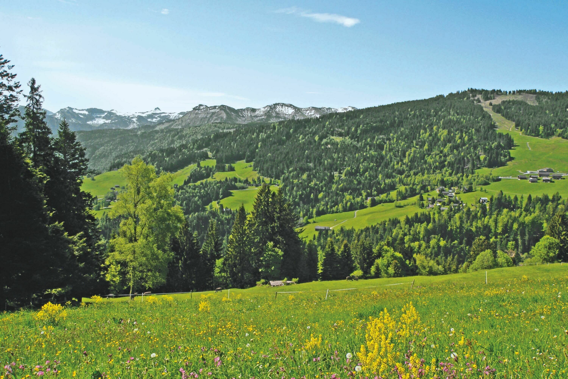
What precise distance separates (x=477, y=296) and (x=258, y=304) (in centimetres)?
1026

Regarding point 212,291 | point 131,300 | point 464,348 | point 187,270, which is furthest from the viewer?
point 187,270

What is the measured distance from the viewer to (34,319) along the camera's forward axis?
12133 millimetres

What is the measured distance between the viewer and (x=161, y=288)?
6406 cm

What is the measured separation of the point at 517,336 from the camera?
6844 mm

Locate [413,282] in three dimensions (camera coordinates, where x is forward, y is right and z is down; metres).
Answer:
(32.91, 12.51, 8.97)

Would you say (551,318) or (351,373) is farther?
(551,318)

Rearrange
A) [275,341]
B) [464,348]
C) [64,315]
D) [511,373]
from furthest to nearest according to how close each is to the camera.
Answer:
1. [64,315]
2. [275,341]
3. [464,348]
4. [511,373]

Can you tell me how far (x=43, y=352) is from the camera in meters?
7.22

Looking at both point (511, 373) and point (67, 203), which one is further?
point (67, 203)

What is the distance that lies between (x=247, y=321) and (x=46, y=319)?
6.96 m

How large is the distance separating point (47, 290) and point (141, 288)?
66.5ft

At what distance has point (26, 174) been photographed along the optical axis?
24.0m

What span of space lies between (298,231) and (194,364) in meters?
67.6

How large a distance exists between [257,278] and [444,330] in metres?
64.3

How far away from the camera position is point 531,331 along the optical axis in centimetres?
724

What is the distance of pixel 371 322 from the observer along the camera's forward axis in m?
8.21

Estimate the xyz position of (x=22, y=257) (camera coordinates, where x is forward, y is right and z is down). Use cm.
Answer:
(2189, -1687, 437)

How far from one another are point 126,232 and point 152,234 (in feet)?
9.85

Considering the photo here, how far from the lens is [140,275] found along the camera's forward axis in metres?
38.4

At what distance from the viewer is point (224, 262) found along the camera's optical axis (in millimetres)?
73312

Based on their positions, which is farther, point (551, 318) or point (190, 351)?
point (551, 318)

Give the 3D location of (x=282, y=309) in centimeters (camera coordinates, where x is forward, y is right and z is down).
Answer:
(1443, -5, 509)
